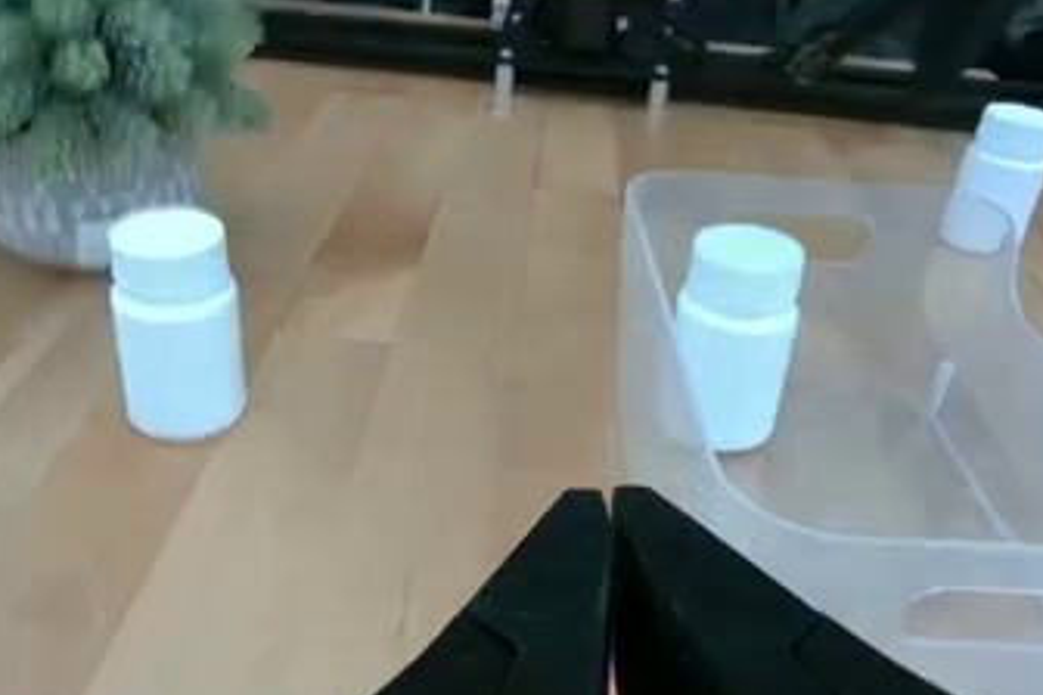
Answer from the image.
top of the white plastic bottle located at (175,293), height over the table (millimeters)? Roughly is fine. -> 72 millimeters
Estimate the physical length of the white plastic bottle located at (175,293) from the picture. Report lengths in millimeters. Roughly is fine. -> 79 millimeters
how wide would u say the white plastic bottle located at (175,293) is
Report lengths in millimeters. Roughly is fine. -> 39 millimeters
